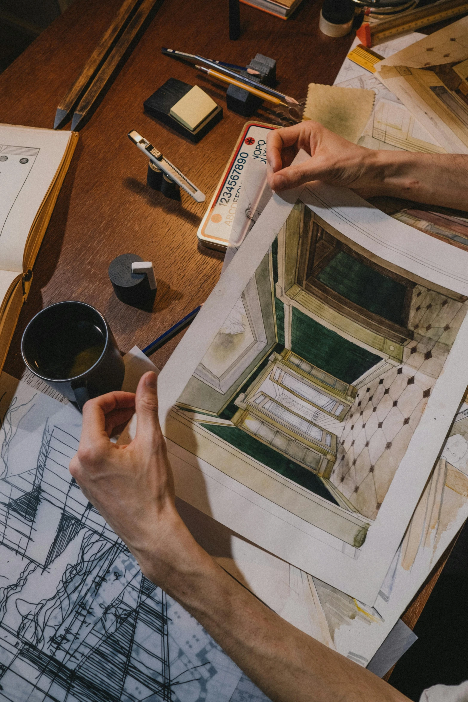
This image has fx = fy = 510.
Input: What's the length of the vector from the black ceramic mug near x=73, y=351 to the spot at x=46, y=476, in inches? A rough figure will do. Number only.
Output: 5
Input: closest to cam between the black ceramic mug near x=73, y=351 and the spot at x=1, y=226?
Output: black ceramic mug near x=73, y=351
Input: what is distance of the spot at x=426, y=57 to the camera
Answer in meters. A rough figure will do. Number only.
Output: 0.63
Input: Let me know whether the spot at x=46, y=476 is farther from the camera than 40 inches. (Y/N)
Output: N.
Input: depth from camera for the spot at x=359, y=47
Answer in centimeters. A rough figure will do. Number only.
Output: 65
